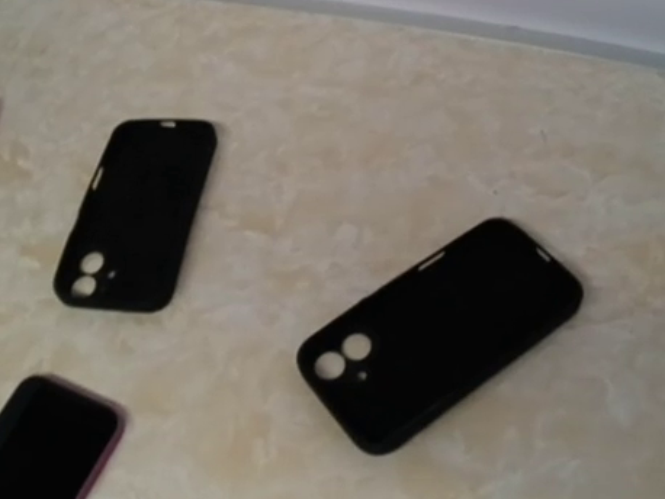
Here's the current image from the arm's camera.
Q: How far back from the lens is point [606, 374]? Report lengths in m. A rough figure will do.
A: Approx. 0.37 meters
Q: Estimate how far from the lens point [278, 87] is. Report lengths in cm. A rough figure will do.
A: Approx. 53 centimeters
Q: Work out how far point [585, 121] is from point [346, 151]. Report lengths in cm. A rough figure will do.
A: Approx. 16 centimeters
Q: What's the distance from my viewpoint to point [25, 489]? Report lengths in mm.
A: Approx. 361 millimeters
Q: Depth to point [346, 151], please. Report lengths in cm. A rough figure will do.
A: Approx. 49 centimeters
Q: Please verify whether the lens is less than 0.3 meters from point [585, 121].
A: Nope
